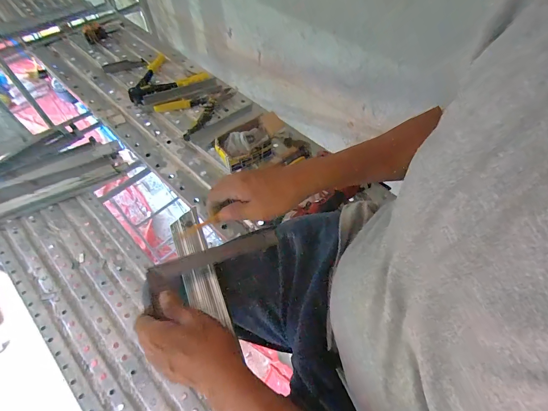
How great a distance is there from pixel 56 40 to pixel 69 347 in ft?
3.369

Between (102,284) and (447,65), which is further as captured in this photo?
(102,284)

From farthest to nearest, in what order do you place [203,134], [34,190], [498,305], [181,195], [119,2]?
[119,2] > [34,190] > [203,134] > [181,195] > [498,305]

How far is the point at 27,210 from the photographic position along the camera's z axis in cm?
106.7

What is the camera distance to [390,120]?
3.036 ft

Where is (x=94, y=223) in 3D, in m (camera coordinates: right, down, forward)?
(-0.696, 0.068, 1.111)

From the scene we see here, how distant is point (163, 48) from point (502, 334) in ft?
3.953

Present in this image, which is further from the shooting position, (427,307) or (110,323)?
(110,323)

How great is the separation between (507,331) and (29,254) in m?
1.319

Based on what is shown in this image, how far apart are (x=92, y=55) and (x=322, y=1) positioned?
0.769 metres

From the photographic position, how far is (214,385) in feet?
1.043

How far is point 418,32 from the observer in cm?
73.9

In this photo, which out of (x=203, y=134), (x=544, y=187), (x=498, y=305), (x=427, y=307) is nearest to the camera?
(x=544, y=187)

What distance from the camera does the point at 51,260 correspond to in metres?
1.008

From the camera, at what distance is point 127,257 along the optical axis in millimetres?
1035

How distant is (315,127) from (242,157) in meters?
0.595

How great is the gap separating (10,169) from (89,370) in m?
0.836

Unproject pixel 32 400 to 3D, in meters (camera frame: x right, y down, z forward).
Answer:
(-1.688, 1.365, 2.009)

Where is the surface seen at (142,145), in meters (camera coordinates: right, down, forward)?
(-0.355, -0.162, 0.775)

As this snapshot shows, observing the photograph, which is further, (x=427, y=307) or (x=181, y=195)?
(x=181, y=195)

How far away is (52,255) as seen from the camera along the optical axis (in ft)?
3.347

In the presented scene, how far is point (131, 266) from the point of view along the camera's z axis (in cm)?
102.1

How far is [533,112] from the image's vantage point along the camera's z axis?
0.167 metres
